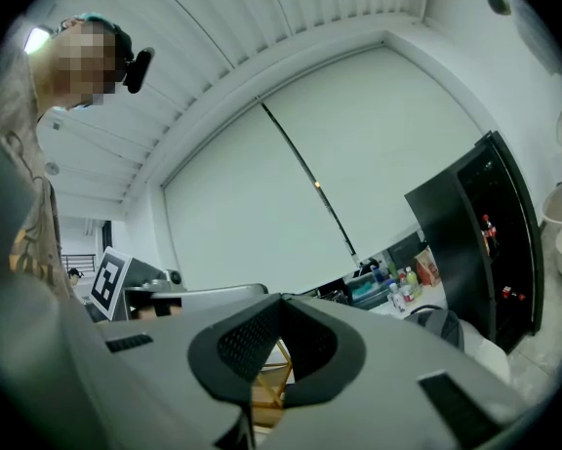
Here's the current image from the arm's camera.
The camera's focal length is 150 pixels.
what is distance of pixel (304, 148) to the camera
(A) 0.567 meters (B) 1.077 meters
B
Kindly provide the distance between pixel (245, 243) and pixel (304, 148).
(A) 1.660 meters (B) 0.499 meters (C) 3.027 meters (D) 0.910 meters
D
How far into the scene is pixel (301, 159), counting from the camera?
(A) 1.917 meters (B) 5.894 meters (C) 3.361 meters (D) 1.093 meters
D
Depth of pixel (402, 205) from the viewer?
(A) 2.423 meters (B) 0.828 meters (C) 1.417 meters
B
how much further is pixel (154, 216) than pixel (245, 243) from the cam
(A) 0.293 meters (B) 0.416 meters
A
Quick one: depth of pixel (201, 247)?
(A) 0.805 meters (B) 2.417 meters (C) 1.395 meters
C
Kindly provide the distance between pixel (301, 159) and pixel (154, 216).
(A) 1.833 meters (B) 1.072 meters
A
